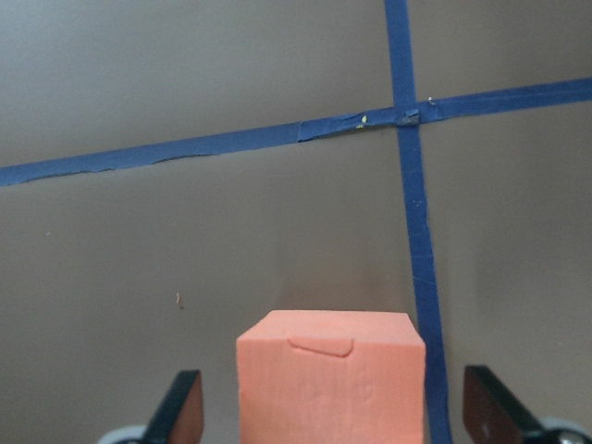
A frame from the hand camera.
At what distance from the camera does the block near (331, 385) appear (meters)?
The camera is 0.135 m from the block near (331, 385).
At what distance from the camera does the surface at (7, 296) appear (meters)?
The camera is 0.220 m from the surface at (7, 296).
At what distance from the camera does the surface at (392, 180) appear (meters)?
The camera is 0.193 m from the surface at (392, 180).
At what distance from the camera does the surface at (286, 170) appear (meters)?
The camera is 0.201 m from the surface at (286, 170).
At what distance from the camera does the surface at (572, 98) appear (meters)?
The camera is 0.183 m from the surface at (572, 98).
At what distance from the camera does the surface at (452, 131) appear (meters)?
The camera is 0.190 m from the surface at (452, 131).
